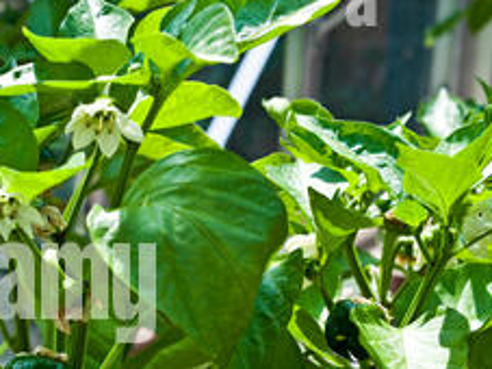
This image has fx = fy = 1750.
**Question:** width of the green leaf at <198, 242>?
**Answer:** It's about 7.7 centimetres across.

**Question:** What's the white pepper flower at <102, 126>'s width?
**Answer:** My estimate is 3.4 centimetres.

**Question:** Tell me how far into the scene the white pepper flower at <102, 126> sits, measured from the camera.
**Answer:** About 81.5 centimetres.

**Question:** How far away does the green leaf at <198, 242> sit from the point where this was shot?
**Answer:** 74.2 centimetres or so.

